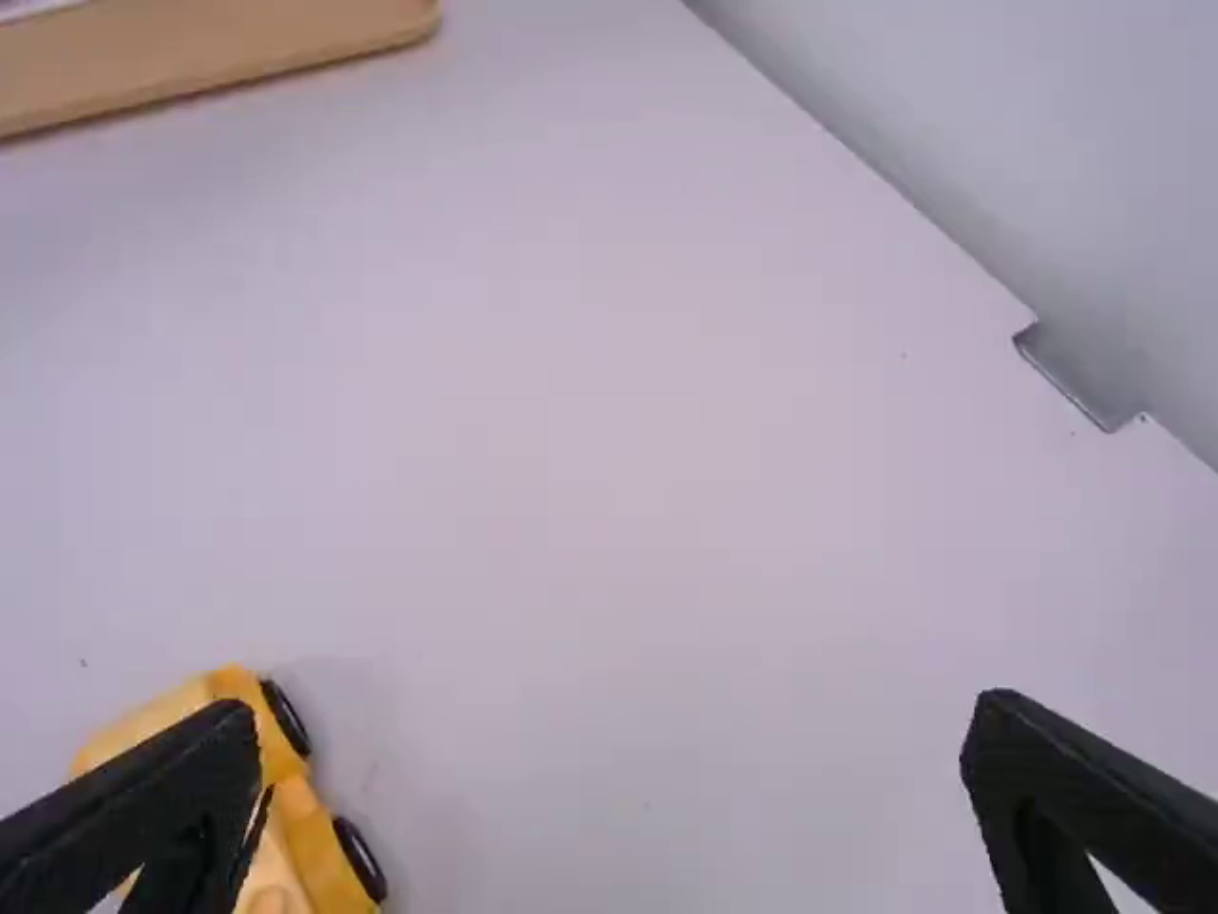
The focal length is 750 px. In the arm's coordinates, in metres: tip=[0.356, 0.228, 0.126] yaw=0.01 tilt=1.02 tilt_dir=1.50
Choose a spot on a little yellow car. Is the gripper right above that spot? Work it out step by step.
Little yellow car: pixel (314, 865)
Spot straight below the gripper: (551, 853)
Offset right in the image ~ -0.064 m
Offset up in the image ~ -0.006 m
Image right, in the arm's axes = (cos(yaw), sin(yaw)) = (cos(0.01), sin(0.01)) = (1.000, 0.010)
Image up, in the arm's axes = (-sin(yaw), cos(yaw)) = (-0.010, 1.000)
Move = offset right * image right + offset up * image up = -0.064 * (1.000, 0.010) + (-0.006) * (-0.010, 1.000) = (-0.064, -0.007) m
Target = tip + move = (0.356, 0.228) + (-0.064, -0.007) = (0.292, 0.221) m
Length of the move = sqrt((-0.064)**2 + (-0.007)**2) = 0.064 m
Lined up (within 0.02 m)? 0.064 >= 0.02, so no
